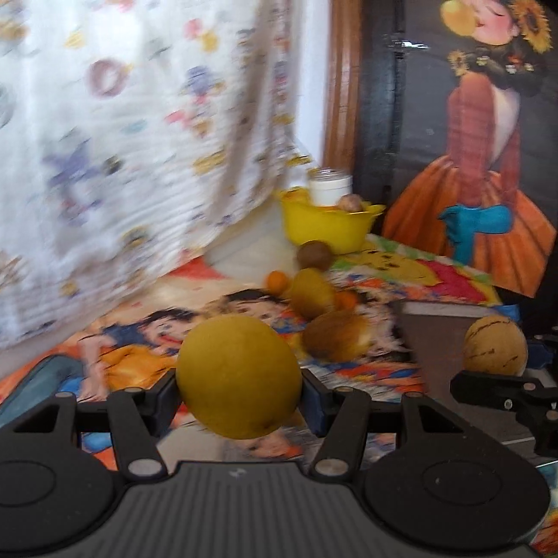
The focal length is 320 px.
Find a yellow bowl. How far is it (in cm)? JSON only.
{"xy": [344, 231], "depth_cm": 53.0}
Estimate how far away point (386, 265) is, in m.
0.576
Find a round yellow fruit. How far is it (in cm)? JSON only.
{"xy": [239, 378], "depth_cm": 11.7}
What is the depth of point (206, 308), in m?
0.386
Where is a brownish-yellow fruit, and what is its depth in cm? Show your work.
Pixel: (339, 336)
Endpoints: (336, 310), (336, 362)
Size in pixels = 362 - 310 = 52 px
Actual size ≈ 4.9 cm
Depth = focal length × actual size / size in pixels = 320 × 4.9 / 52 = 30.2 cm
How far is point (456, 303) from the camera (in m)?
0.406
